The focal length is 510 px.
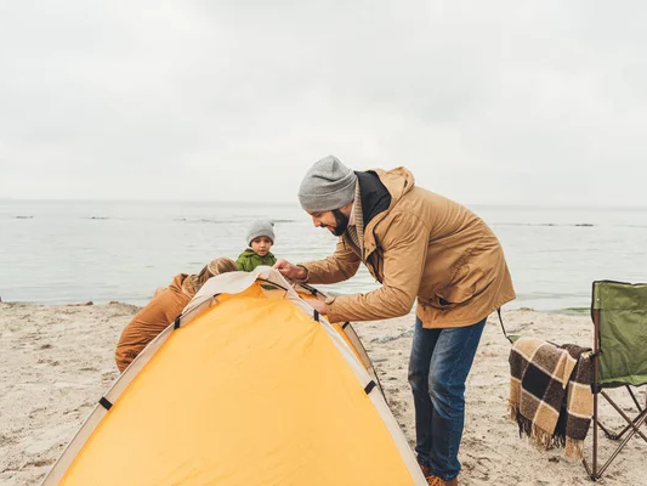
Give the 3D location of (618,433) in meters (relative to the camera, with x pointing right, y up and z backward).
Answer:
(2.46, -1.59, -4.18)

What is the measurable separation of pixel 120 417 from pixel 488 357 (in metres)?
4.64

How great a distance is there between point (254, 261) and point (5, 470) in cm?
362

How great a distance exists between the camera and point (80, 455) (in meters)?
2.87

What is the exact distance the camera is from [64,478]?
2.80m

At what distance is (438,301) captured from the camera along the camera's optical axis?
3026 millimetres

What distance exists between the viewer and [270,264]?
6.72m

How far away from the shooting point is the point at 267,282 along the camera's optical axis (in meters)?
3.36

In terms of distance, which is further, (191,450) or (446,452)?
(446,452)

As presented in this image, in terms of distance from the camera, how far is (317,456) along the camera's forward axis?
259 centimetres

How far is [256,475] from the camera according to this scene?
2505 mm

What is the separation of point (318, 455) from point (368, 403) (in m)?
0.47

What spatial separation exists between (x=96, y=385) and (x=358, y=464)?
375 centimetres

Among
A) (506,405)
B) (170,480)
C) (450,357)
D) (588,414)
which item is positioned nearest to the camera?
(170,480)

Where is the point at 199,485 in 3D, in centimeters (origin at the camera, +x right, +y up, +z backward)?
(-60, -118, -248)

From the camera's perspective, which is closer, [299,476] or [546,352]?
[299,476]

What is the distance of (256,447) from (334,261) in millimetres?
1404

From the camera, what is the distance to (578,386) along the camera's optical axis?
3.57m

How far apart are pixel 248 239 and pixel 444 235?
14.1ft

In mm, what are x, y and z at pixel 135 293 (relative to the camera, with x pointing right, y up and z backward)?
(-5294, -1421, -14327)

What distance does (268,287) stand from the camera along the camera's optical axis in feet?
11.1

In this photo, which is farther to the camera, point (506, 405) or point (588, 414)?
point (506, 405)

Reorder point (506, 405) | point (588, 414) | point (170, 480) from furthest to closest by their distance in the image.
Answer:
point (506, 405)
point (588, 414)
point (170, 480)
